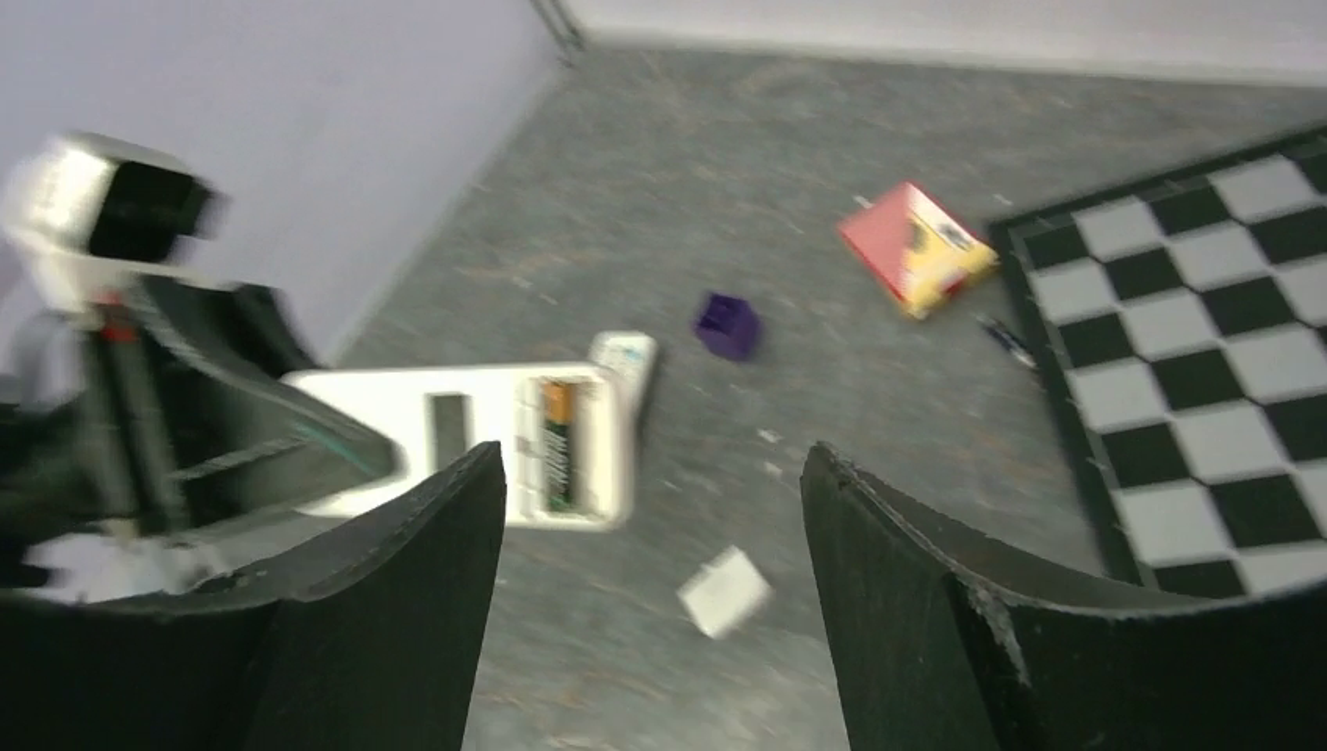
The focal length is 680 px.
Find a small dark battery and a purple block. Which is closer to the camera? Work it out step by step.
Small dark battery: at (559, 391), depth: about 22.0 cm
Purple block: at (725, 327), depth: about 47.8 cm
Comparison: 22.0 < 47.8
Answer: small dark battery
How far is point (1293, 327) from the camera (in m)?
0.338
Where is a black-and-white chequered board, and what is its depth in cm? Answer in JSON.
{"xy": [1168, 269], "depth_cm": 37.8}
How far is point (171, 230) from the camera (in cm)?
27.8
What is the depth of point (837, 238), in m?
0.516
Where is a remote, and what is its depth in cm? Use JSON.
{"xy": [623, 351], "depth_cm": 52.7}
